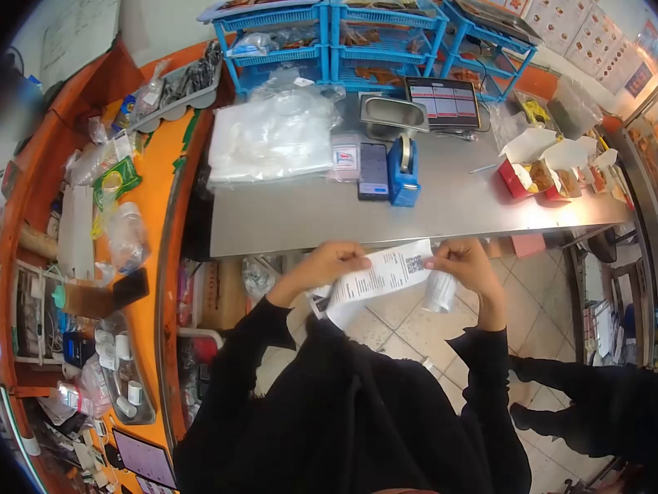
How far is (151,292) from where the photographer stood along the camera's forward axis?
534 mm

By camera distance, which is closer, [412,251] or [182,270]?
[412,251]

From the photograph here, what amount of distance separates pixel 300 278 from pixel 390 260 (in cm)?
11.9

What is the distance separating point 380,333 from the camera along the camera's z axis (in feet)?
4.156

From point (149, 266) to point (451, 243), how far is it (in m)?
0.689

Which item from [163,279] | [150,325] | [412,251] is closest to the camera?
[412,251]

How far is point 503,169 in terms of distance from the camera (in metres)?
0.592

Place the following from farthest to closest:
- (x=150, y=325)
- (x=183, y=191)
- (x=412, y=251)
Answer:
(x=183, y=191) > (x=150, y=325) > (x=412, y=251)

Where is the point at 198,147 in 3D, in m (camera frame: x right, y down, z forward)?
(-0.436, -0.327, 0.713)

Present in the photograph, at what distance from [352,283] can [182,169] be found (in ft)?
2.079

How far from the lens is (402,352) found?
122.4cm

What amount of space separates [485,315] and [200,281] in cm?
108.9

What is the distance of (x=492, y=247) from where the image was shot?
2471 mm

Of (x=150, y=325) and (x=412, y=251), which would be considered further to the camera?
(x=150, y=325)

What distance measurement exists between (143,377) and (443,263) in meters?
0.729

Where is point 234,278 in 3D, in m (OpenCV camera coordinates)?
(-0.425, 0.138, 1.076)

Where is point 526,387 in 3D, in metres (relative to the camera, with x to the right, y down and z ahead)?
(1.234, 0.894, 1.047)

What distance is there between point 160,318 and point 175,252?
0.191 meters

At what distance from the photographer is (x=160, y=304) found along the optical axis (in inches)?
20.83

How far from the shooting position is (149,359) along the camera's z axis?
0.474 m

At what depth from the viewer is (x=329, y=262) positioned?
0.323 m

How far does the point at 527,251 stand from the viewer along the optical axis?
1.187 m

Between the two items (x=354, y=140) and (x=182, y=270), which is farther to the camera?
(x=182, y=270)
